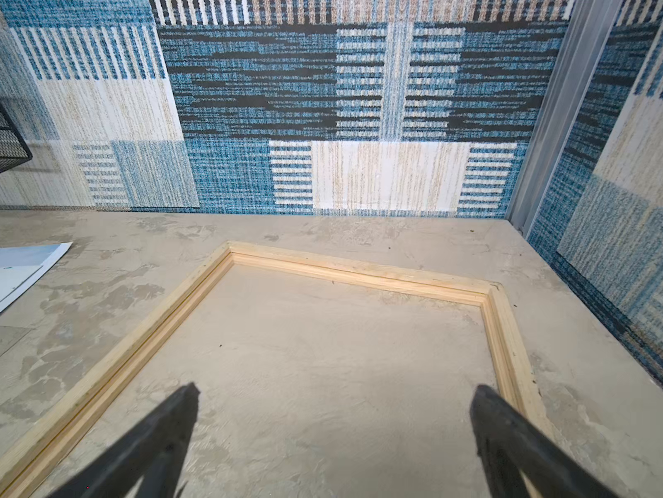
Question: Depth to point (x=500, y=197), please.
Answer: 47.4 centimeters

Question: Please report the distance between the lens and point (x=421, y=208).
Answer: 49.5 centimeters

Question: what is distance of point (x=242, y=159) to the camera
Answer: 47.2 centimeters

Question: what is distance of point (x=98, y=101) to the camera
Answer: 44.0 centimeters

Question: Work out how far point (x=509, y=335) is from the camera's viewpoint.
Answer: 26.5 centimeters

